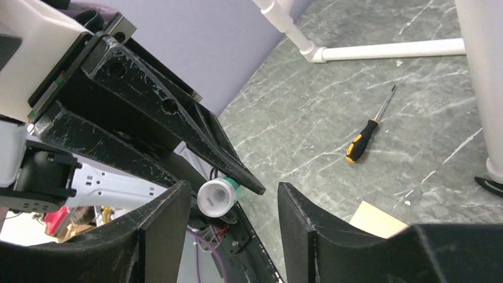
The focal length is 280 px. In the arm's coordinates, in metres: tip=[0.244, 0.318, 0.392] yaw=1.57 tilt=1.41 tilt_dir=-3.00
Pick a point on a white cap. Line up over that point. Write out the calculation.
White cap: pixel (216, 195)
Going straight down, the gripper lands at: (410, 258)
Offset right in the image ≈ -0.021 m
Offset up in the image ≈ 0.002 m
Image right, in the arm's axes = (cos(yaw), sin(yaw)) = (cos(1.57), sin(1.57)) = (0.001, 1.000)
Image up, in the arm's axes = (-sin(yaw), cos(yaw)) = (-1.000, 0.001)
Move = offset right · image right + offset up · image up = -0.021 · (0.001, 1.000) + 0.002 · (-1.000, 0.001) = (-0.002, -0.021) m
Goal = tip + move = (0.244, 0.318) + (-0.002, -0.021) = (0.242, 0.297) m
Length of the move = √((-0.002)² + (-0.021)²) = 0.021 m
Lined up before moving (within 0.02 m)? 0.021 ≥ 0.02, so no
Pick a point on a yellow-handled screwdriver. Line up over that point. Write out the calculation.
Yellow-handled screwdriver: pixel (357, 147)
Going straight down, the gripper lands at: (410, 258)
Offset right in the image ≈ -0.033 m
Offset up in the image ≈ 0.184 m
Image right, in the arm's axes = (cos(yaw), sin(yaw)) = (cos(1.57), sin(1.57)) = (0.001, 1.000)
Image up, in the arm's axes = (-sin(yaw), cos(yaw)) = (-1.000, 0.001)
Move = offset right · image right + offset up · image up = -0.033 · (0.001, 1.000) + 0.184 · (-1.000, 0.001) = (-0.184, -0.033) m
Goal = tip + move = (0.244, 0.318) + (-0.184, -0.033) = (0.060, 0.285) m
Length of the move = √((-0.184)² + (-0.033)²) = 0.187 m
Lined up before moving (within 0.02 m)? 0.187 ≥ 0.02, so no
